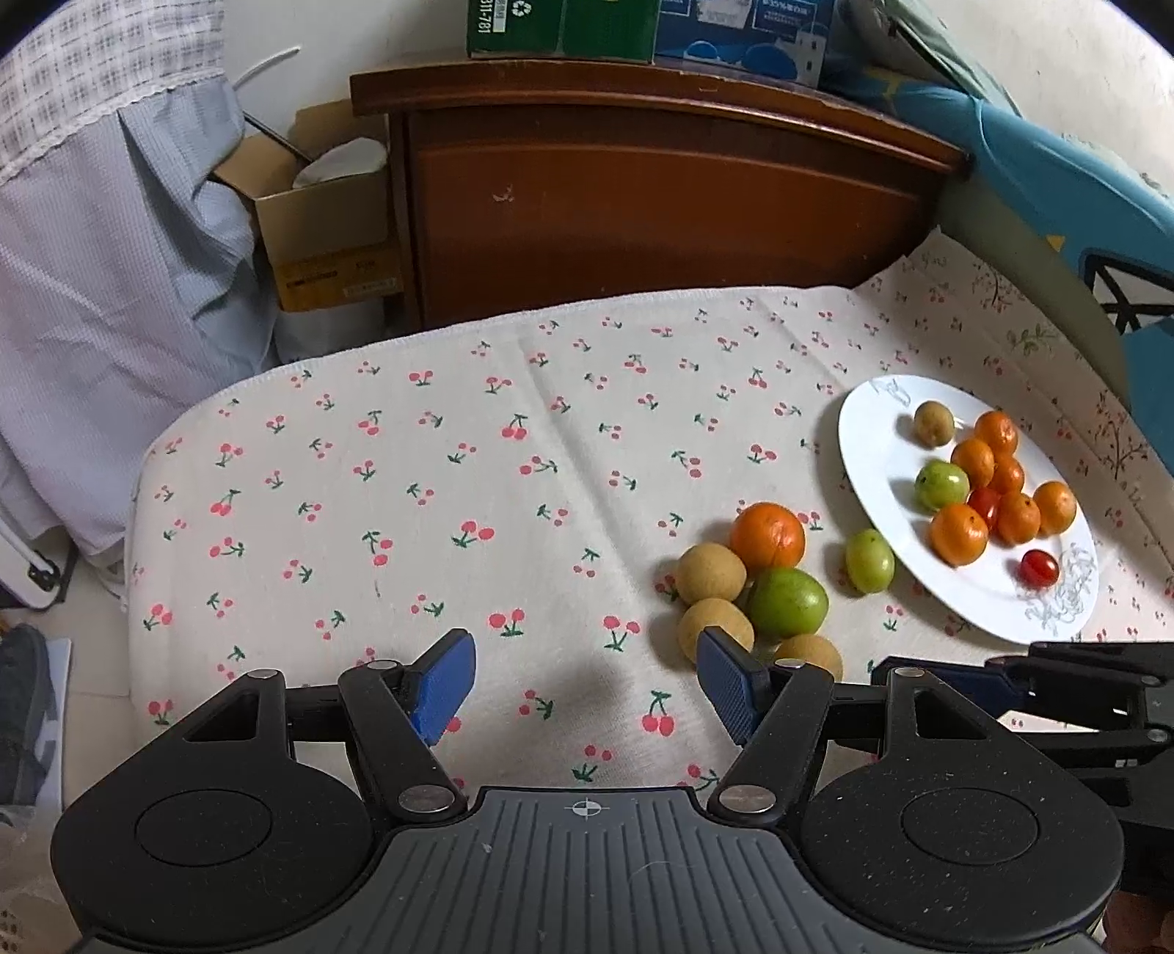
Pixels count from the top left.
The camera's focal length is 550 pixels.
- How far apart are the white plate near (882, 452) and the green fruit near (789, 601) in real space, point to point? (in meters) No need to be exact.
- 0.15 m.
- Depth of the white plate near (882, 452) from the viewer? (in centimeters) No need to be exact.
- 29 cm.
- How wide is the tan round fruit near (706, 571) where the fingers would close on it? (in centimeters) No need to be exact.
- 3 cm.
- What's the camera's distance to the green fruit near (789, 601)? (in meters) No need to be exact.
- 0.20 m.
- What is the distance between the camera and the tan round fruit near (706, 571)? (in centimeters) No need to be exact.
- 21 cm.
